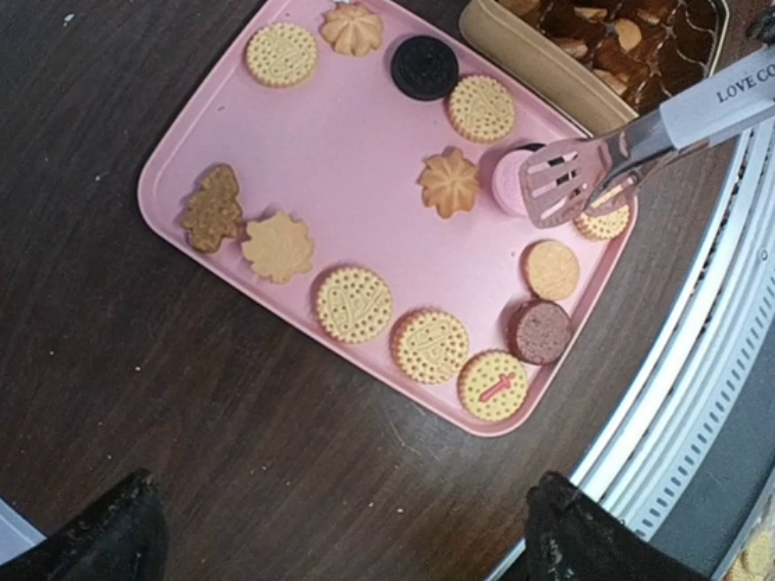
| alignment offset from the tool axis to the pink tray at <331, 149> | Left by 10 mm, then up by 29 mm. |
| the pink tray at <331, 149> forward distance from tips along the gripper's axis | 240 mm. |
